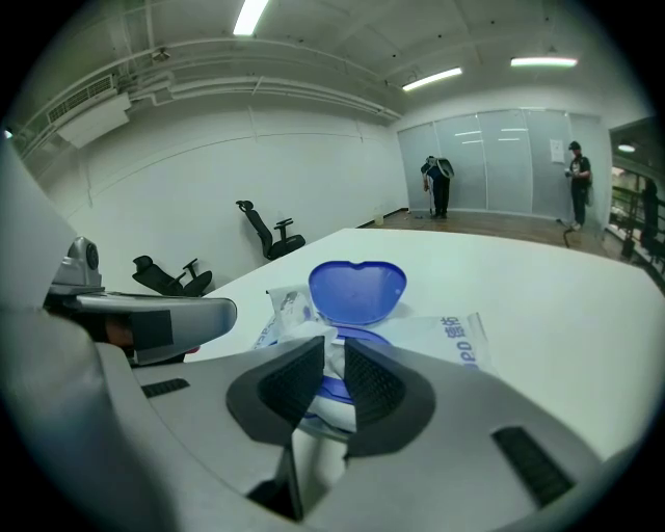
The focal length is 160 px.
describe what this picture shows A gripper reaches toward a white wipes pack with a raised blue lid on a white table, with black office chairs and two people in the room behind.
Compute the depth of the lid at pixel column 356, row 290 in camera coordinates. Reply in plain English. 0.161 meters from the camera.
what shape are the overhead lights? long, thin bars
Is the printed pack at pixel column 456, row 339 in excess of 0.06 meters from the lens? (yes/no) yes
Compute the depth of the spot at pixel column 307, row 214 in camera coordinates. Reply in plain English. 2.575 meters from the camera.
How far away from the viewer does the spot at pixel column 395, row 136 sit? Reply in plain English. Close to 3.461 meters.
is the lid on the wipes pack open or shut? open, flipped up
